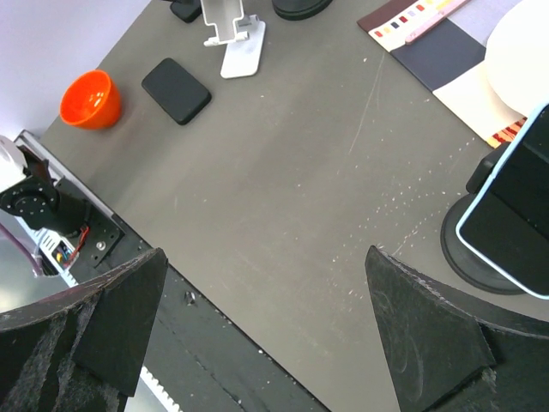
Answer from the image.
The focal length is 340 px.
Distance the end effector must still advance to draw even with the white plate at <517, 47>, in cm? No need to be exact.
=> 31 centimeters ahead.
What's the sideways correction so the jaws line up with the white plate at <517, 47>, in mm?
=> 286 millimeters right, approximately.
